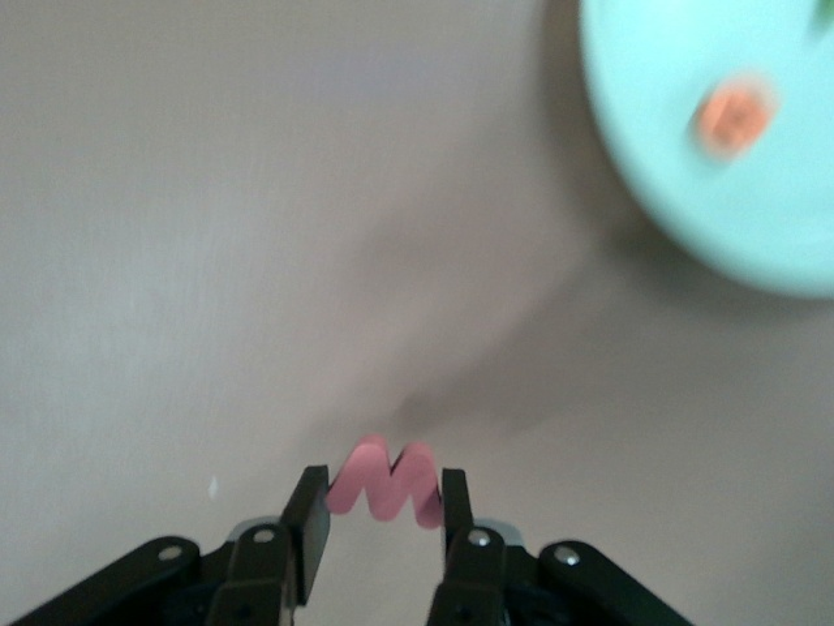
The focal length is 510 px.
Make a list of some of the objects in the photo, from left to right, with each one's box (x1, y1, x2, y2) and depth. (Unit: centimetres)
- turquoise plate: [580, 0, 834, 297]; 19.5 cm
- orange block: [696, 81, 777, 159]; 18.8 cm

